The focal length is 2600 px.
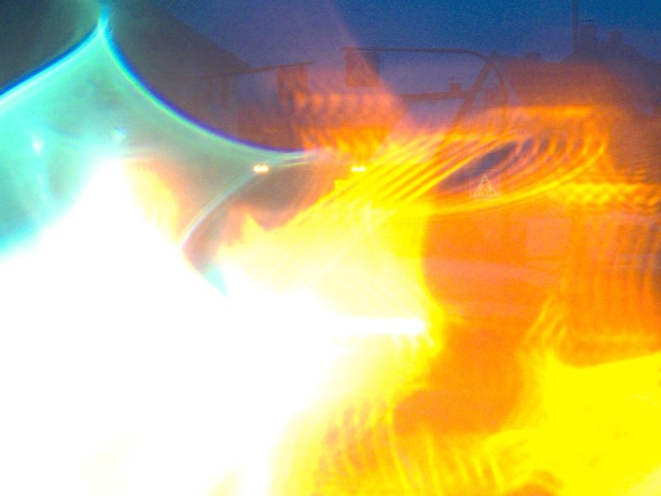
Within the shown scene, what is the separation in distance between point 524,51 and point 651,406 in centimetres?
5846

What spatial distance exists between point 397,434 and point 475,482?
19 cm

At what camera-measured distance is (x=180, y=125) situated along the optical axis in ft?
239

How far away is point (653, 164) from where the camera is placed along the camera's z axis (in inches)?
2506

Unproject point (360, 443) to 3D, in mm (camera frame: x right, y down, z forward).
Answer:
(60, 392, 5257)

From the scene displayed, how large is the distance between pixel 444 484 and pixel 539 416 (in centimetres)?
25

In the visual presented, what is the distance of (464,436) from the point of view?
17.2 feet

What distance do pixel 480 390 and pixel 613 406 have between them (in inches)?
10.9

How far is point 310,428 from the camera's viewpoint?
5.26 meters

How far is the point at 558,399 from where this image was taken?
17.6ft

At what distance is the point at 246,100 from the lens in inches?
2873

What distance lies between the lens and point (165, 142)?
239 feet

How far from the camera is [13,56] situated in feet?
154

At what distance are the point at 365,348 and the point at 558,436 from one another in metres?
0.45

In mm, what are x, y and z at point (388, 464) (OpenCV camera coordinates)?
(116, 430, 5192)

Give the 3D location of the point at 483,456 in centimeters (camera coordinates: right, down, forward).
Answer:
(31, 42, 524)

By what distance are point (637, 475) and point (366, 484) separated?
552 millimetres

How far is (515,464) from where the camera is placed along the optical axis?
17.4 ft
